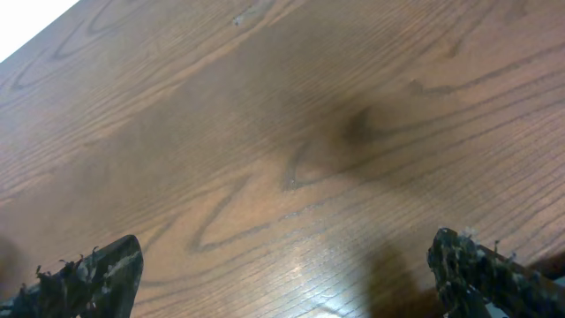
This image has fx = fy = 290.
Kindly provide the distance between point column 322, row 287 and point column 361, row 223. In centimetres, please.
About 7.5 cm
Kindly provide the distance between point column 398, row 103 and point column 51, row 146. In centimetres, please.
About 55.1 cm
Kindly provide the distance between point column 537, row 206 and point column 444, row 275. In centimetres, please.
About 23.3 cm
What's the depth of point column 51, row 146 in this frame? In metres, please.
About 0.487 m
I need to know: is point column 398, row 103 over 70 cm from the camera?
Nope
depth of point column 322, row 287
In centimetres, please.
About 28.6 cm
